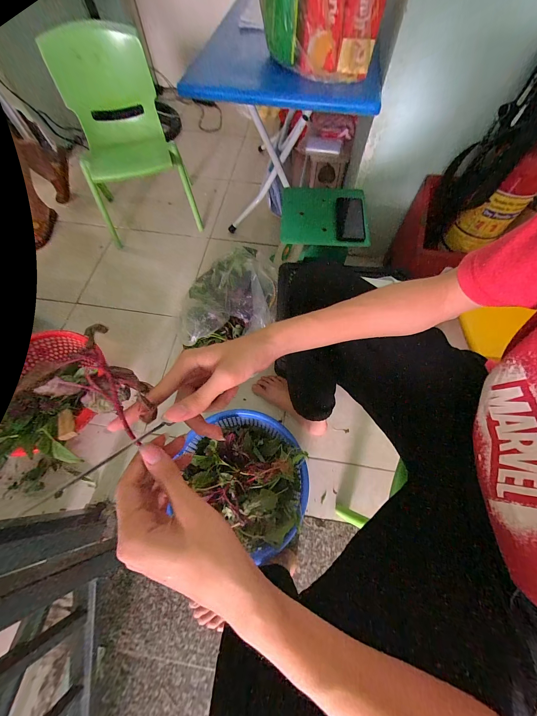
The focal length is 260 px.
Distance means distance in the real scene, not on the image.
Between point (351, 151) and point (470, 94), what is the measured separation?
0.423 m

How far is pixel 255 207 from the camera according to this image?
110.6 centimetres

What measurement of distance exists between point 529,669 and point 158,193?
1.592 m

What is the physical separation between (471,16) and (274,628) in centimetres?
114.2

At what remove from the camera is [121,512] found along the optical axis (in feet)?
0.645

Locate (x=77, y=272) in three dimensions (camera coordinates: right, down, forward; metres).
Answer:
(-0.766, -0.342, 1.056)

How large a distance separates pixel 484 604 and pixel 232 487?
1.485 ft

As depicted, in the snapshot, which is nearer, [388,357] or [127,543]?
[127,543]

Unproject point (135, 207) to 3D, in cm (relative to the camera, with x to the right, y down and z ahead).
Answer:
(-61.8, -70.3, 122.9)

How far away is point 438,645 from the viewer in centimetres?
28.8

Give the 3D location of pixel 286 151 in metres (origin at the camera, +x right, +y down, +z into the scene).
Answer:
(0.064, -0.748, 0.956)

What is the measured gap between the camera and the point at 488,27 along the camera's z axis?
0.651 meters

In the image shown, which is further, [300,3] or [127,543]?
[300,3]

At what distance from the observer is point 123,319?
3.114ft

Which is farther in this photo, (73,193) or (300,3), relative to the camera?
(73,193)

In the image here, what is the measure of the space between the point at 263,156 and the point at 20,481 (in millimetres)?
1724

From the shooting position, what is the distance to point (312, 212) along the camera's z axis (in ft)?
2.563

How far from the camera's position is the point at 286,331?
0.929 ft

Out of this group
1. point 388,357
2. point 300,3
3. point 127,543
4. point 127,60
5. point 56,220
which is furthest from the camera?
point 56,220

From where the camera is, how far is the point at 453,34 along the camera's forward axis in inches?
24.29

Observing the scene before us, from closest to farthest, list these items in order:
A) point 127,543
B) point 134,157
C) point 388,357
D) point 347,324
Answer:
1. point 127,543
2. point 347,324
3. point 388,357
4. point 134,157

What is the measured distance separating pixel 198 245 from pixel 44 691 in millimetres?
1339

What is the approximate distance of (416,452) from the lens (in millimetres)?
434
